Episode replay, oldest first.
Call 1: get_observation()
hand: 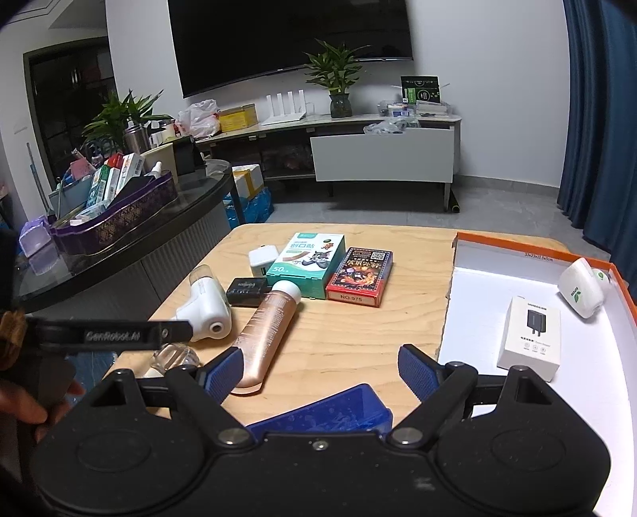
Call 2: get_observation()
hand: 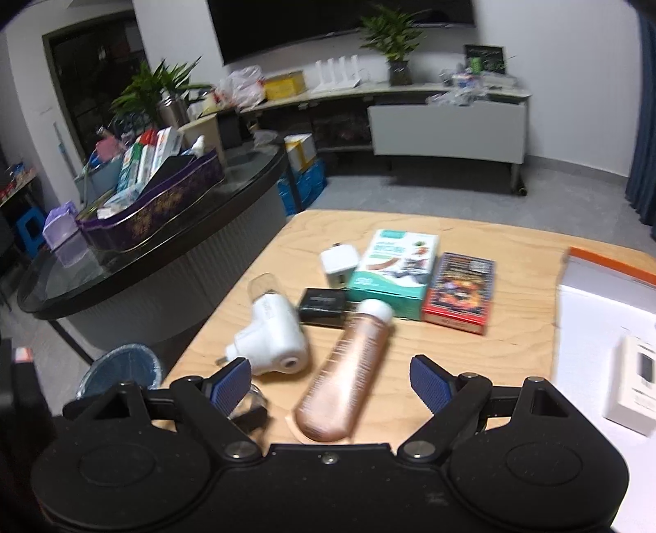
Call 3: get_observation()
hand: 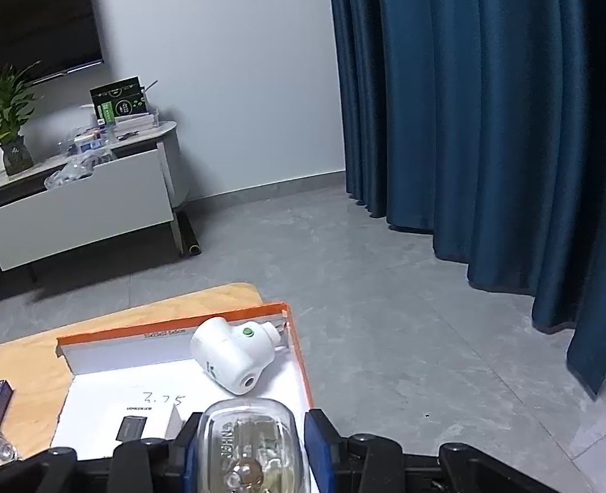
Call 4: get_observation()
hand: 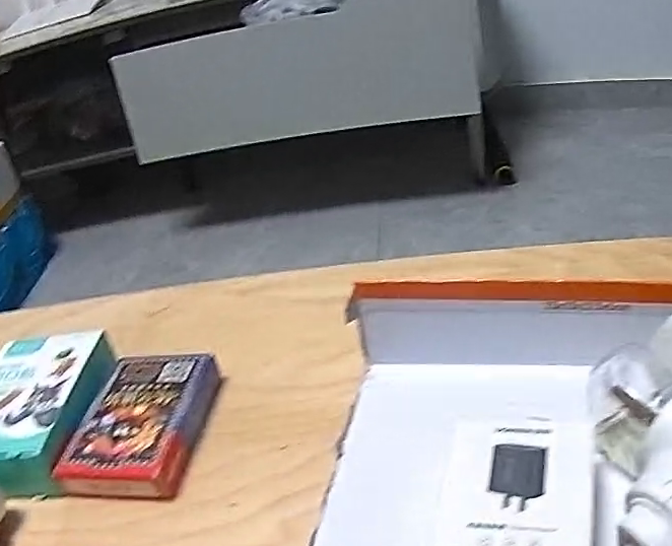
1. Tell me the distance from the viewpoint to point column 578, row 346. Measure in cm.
The camera is 34.2 cm from point column 578, row 346.
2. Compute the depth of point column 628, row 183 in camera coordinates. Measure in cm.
It's about 135.8 cm away.
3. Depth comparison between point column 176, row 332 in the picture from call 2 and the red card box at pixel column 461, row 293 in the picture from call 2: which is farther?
point column 176, row 332 in the picture from call 2
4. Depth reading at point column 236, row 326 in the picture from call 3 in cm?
About 37.2 cm from the camera.
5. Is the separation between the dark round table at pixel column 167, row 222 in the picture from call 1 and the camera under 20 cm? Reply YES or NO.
NO.
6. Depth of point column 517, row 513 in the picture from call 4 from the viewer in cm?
24.8 cm or so.
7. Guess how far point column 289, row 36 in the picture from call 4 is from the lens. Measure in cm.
I'd estimate 118.4 cm.
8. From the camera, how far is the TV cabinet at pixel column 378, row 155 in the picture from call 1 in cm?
About 112.7 cm from the camera.
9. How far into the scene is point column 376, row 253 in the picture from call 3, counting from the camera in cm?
Somewhere near 135.9 cm.
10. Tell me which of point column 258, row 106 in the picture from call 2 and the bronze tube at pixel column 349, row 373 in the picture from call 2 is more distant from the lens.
Looks like point column 258, row 106 in the picture from call 2.
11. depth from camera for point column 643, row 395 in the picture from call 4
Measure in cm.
Around 28.0 cm.
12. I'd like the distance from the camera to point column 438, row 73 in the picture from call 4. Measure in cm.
Close to 120.9 cm.
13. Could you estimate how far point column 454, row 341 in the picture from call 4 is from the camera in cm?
I'd estimate 36.0 cm.
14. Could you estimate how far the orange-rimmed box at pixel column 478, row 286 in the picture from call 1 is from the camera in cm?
31.1 cm.
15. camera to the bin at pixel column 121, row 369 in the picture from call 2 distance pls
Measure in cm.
The depth is 48.1 cm.
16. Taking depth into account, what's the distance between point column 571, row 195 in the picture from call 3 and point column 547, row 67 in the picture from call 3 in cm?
Looks like 29.5 cm.
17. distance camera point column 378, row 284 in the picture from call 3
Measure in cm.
I'd estimate 120.2 cm.
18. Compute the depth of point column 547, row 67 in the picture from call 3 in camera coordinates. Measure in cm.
Roughly 79.0 cm.
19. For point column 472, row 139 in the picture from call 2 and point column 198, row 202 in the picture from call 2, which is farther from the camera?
Point column 472, row 139 in the picture from call 2 is further away.
